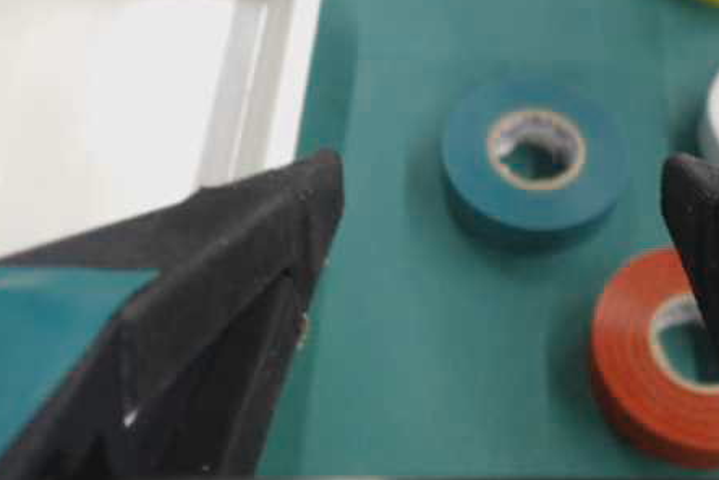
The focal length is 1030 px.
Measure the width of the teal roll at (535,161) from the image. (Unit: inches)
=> 2.7 in.
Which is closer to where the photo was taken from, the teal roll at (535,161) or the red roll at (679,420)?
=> The red roll.
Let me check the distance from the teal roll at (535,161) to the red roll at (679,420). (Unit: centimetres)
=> 11.9 cm.
